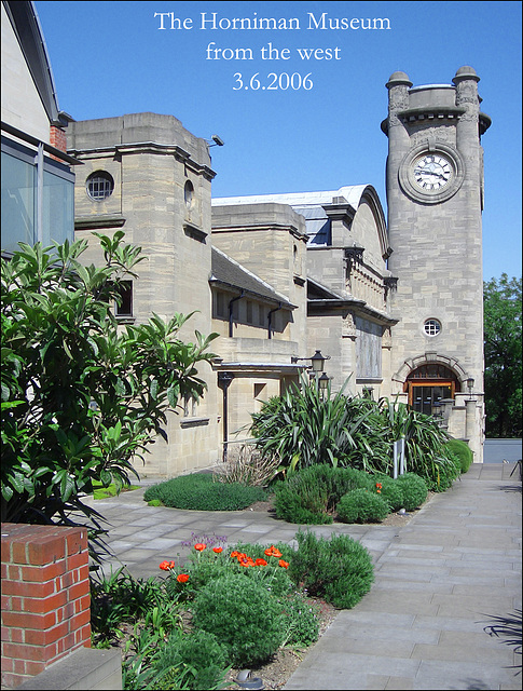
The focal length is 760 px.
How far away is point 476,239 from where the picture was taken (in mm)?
46875

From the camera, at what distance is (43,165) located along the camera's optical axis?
9.90 metres

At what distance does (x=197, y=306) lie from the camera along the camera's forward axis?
22.6 meters

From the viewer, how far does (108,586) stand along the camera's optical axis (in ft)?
24.2

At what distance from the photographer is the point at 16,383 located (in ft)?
17.6

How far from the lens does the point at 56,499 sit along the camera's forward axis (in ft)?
19.3

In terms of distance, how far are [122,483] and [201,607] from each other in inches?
60.5

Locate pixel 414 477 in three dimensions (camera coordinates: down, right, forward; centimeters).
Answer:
(277, 321, 1593)

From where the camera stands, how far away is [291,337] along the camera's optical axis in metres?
32.1

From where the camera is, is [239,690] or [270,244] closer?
[239,690]

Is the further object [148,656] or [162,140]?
[162,140]

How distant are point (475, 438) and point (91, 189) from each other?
2584 cm

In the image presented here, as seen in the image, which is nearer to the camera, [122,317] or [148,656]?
[148,656]

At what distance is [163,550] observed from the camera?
1138 cm

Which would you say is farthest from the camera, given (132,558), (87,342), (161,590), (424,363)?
(424,363)

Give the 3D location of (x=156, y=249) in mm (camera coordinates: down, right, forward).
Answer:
(-2596, -2845, 20672)

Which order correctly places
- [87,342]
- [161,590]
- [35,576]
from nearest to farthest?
[35,576], [87,342], [161,590]

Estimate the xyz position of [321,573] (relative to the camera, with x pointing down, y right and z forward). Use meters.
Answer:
(2.59, 0.69, 8.62)

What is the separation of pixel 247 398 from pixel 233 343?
6.14 ft

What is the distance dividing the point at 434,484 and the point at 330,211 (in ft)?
67.6

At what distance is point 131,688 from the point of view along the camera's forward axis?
544 centimetres

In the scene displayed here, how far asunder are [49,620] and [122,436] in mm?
1624

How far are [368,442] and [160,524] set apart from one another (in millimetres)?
5313
